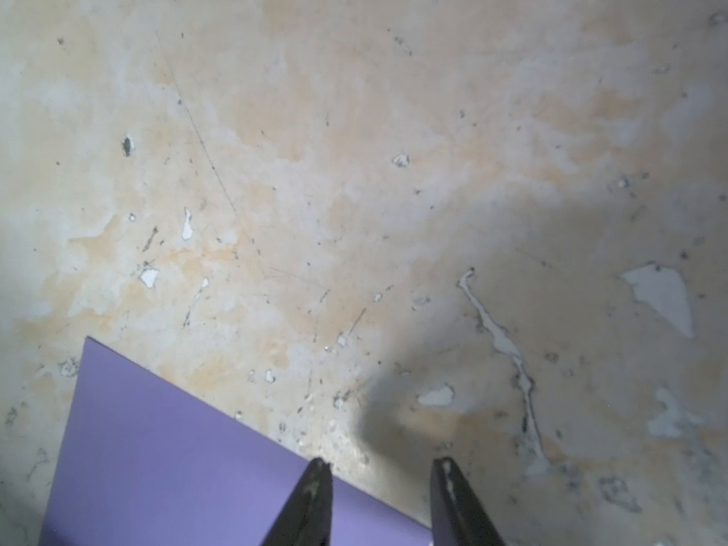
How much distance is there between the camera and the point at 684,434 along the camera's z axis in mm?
87

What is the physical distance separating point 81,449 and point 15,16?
17.1cm

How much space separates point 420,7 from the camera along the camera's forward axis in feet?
0.342

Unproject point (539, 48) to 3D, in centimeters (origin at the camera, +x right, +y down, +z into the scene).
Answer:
(4.8, -5.7, 9.5)

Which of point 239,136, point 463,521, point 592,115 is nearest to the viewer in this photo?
point 463,521

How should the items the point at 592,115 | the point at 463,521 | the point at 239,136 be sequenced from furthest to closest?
1. the point at 239,136
2. the point at 592,115
3. the point at 463,521

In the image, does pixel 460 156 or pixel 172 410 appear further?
pixel 172 410

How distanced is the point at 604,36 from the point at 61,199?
0.196m

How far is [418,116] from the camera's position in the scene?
0.105 m

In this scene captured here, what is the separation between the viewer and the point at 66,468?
0.147m

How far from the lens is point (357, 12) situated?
0.110 meters

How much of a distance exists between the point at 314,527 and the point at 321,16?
13.3 cm

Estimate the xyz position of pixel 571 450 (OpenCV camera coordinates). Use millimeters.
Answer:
(57, 45, 94)

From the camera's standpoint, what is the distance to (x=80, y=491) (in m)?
0.145

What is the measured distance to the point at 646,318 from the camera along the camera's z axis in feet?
0.291

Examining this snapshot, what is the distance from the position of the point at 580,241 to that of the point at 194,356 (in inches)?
5.13

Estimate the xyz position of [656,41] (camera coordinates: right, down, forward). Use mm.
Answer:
(74, -55, 88)

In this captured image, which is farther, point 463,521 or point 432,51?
point 432,51

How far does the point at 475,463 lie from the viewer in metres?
0.101

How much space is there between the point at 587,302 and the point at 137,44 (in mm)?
174

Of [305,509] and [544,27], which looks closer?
[305,509]

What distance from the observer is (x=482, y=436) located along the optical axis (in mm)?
100
